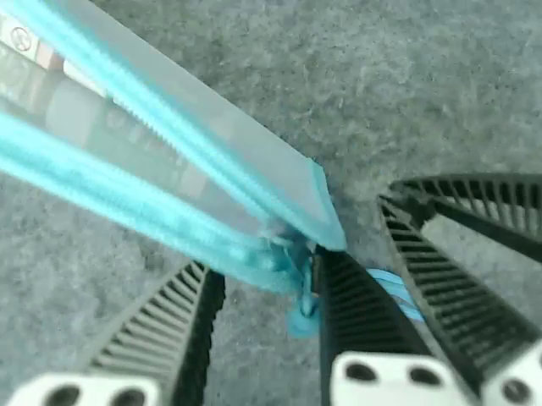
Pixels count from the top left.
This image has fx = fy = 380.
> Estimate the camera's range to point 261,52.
20.3cm
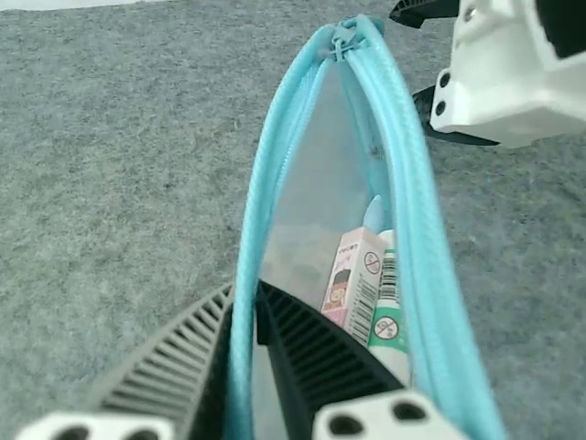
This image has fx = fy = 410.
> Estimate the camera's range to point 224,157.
31.6cm
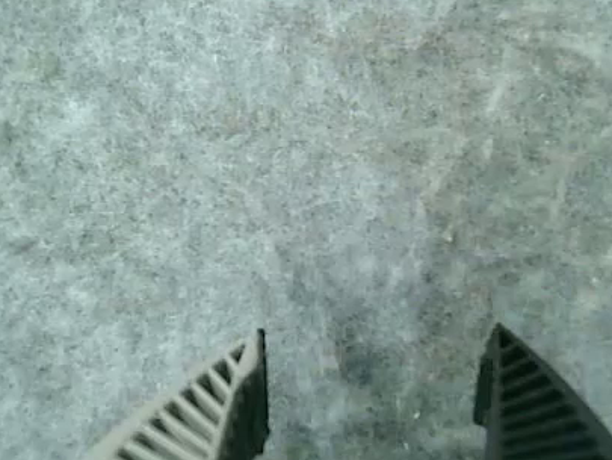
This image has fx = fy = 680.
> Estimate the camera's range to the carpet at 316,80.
16.0cm
